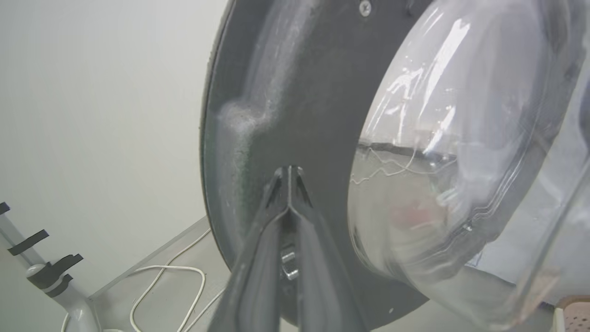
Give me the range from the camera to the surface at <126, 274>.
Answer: Around 80.4 cm.
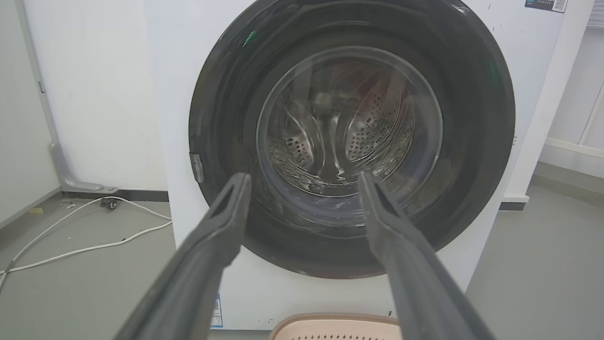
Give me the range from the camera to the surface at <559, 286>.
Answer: Around 81.1 cm.
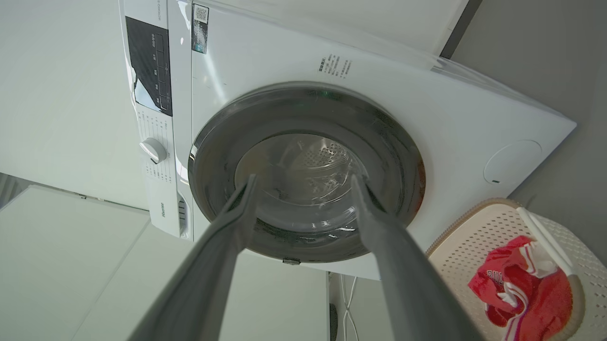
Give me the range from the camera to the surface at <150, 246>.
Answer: Around 117.7 cm.
